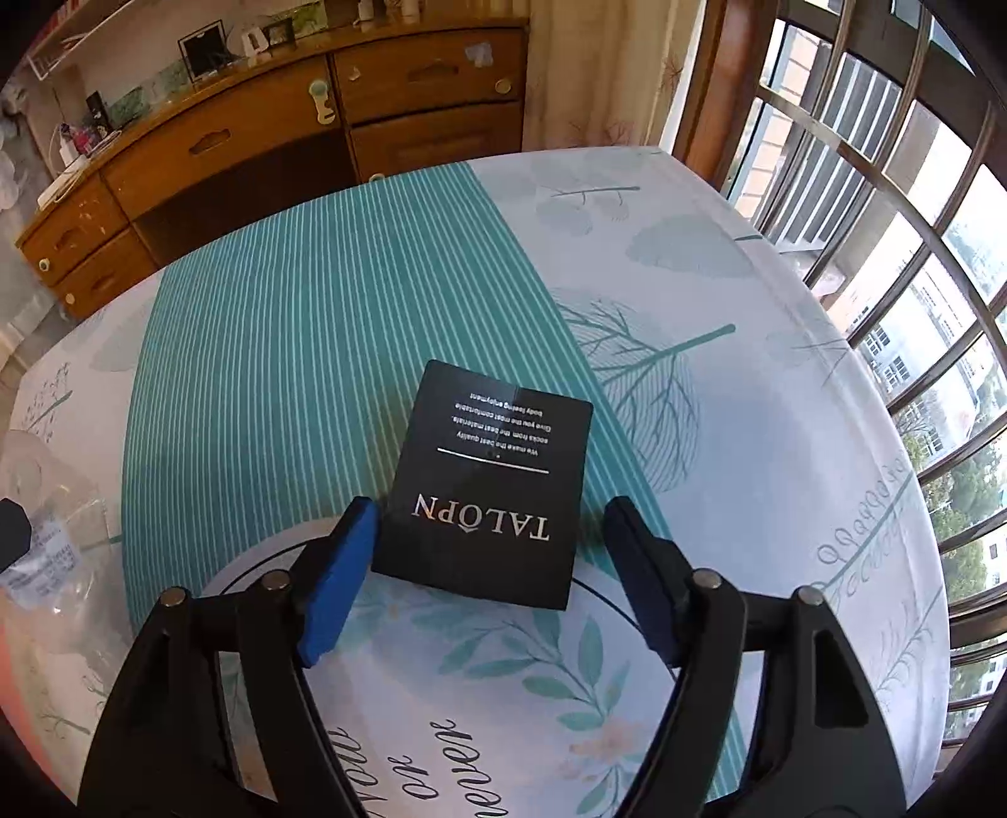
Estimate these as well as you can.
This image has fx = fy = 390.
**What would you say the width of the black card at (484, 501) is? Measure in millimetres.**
59 millimeters

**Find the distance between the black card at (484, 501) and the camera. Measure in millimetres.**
117 millimeters

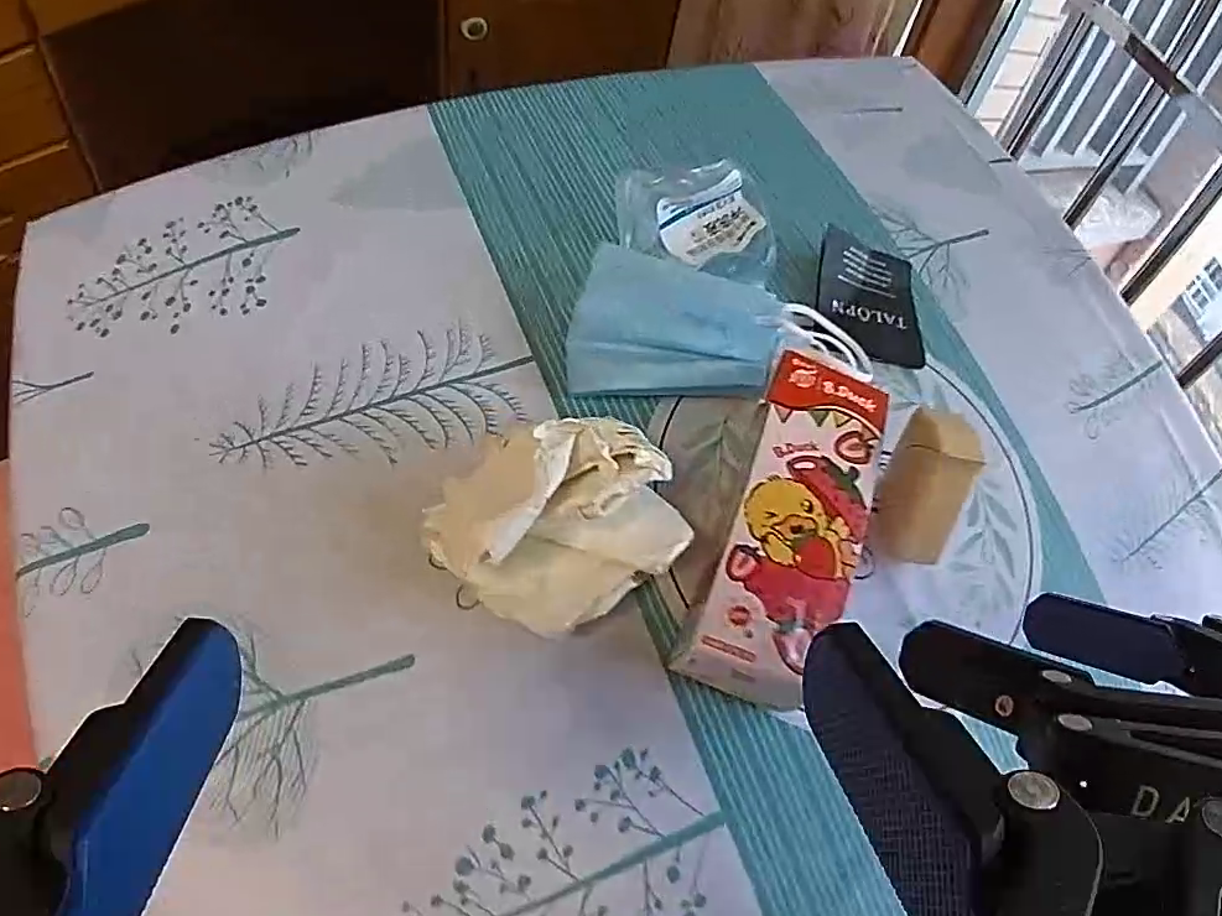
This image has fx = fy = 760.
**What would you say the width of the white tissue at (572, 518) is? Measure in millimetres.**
86 millimeters

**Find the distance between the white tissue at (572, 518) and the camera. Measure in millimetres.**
250 millimeters

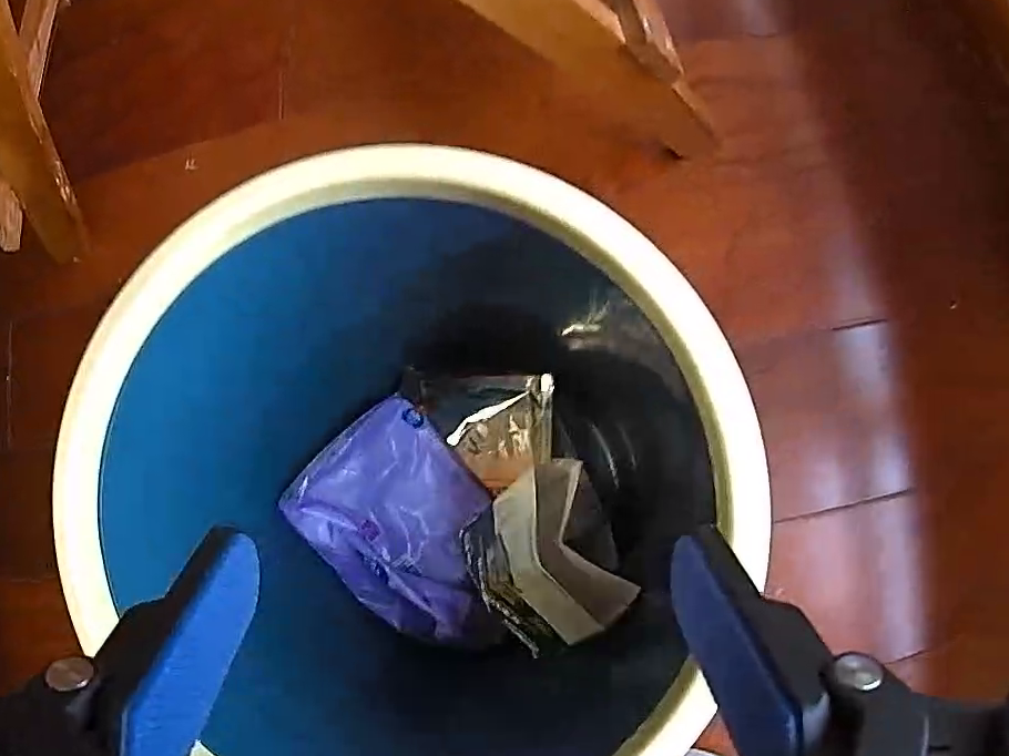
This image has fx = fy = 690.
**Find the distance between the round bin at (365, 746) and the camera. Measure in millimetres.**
265 millimeters

